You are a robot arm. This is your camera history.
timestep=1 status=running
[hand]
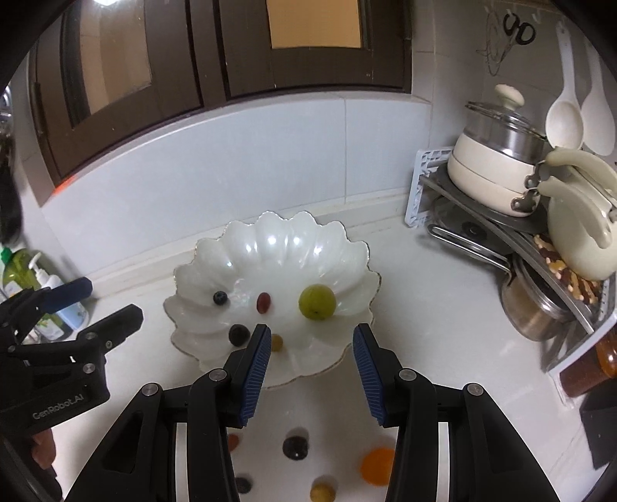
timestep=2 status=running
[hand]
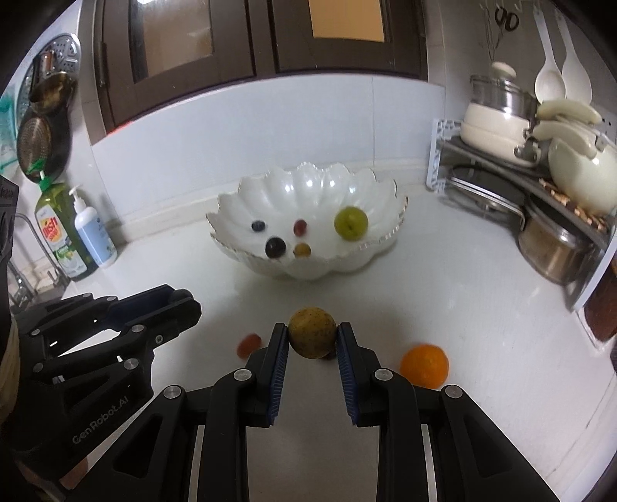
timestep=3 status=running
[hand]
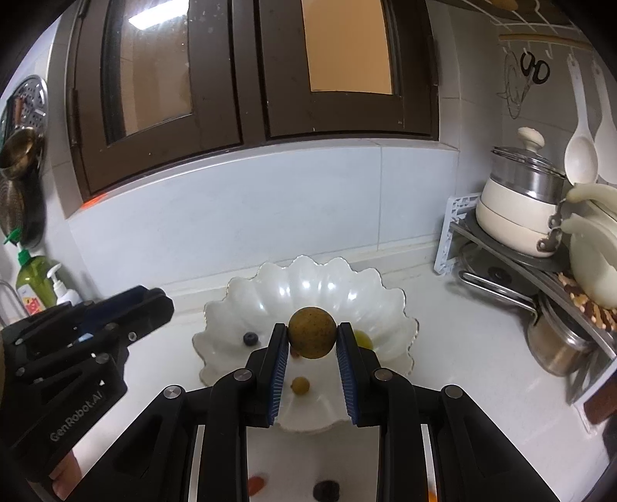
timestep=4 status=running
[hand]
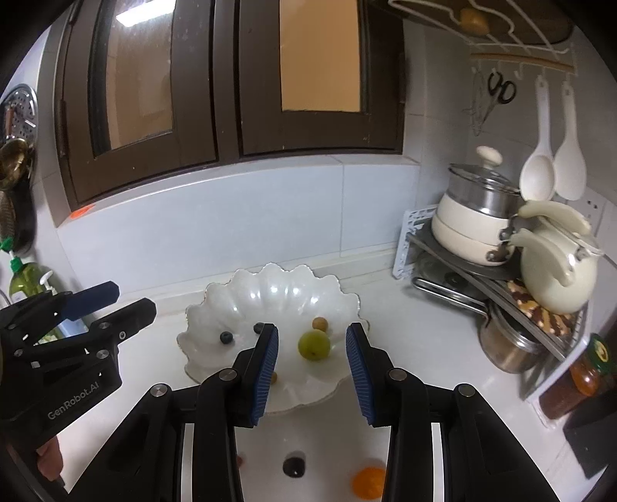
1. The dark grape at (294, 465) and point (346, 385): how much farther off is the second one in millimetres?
Around 114 millimetres.
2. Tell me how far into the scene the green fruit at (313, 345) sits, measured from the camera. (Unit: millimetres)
Around 325 millimetres.
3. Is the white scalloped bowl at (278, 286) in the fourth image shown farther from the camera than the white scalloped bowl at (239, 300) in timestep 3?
Yes.
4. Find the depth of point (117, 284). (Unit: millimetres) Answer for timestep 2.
Around 322 millimetres.
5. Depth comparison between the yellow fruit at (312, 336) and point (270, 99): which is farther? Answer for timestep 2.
Point (270, 99).
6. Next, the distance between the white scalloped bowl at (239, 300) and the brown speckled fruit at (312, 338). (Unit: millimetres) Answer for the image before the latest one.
Around 273 millimetres.
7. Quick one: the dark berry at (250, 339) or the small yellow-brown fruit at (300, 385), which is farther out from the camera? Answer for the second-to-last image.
The dark berry.
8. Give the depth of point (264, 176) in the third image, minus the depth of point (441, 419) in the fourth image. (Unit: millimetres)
268 millimetres.
